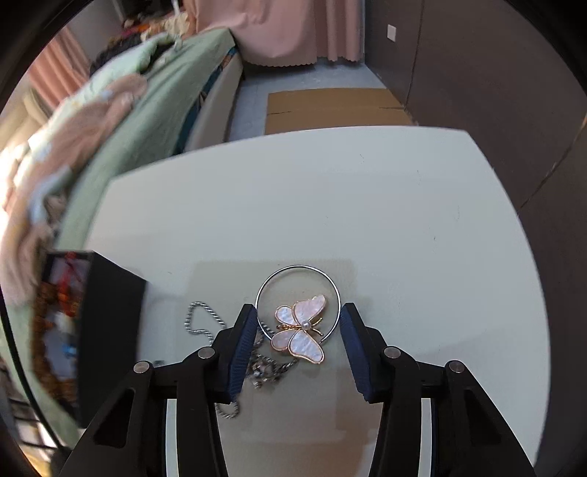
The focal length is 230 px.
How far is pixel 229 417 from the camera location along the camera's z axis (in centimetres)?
10.6

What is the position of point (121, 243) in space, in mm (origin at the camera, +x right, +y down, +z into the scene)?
(-165, -9, 166)

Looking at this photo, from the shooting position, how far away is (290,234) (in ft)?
0.487

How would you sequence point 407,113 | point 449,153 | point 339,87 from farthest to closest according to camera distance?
point 339,87 > point 407,113 > point 449,153

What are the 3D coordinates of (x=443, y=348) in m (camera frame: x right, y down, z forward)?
(0.087, 0.057, 0.105)

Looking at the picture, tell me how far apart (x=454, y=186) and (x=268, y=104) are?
1059mm

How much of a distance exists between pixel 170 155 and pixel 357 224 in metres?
0.430

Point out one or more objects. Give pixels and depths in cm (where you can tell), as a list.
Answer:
- box (110, 312): 11.2 cm
- table (367, 206): 14.9 cm
- white tabletop (404, 220): 14.0 cm
- butterfly brooch (301, 328): 11.9 cm
- chain (214, 315)
- thin ring (298, 269)

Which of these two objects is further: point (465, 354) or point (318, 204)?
point (318, 204)

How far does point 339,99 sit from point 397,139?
94.9 centimetres

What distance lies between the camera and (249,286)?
139 mm

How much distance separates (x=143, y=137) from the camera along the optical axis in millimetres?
288

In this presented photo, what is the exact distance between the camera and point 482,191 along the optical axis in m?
0.138

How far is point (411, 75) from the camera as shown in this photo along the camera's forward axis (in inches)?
24.98

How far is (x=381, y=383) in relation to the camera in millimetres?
63

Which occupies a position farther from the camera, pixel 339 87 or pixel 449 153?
pixel 339 87

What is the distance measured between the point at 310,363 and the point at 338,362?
0.016 m

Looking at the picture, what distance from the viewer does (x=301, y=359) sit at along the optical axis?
118mm
